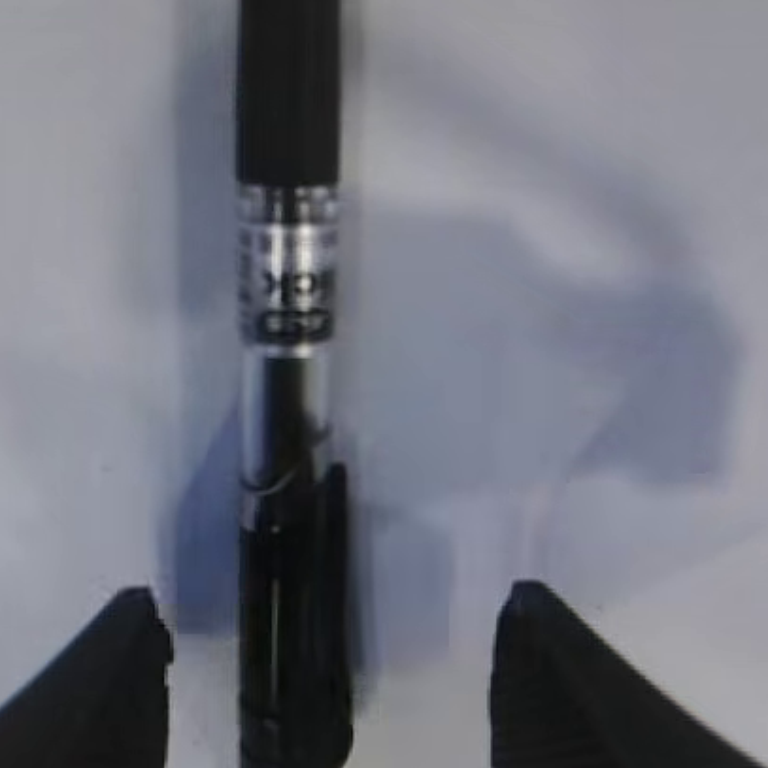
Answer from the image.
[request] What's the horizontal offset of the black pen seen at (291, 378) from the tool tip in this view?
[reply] 4 millimeters left.
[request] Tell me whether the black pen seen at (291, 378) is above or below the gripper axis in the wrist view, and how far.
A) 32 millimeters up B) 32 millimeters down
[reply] A) 32 millimeters up
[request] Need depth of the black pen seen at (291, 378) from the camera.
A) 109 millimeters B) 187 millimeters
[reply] A) 109 millimeters
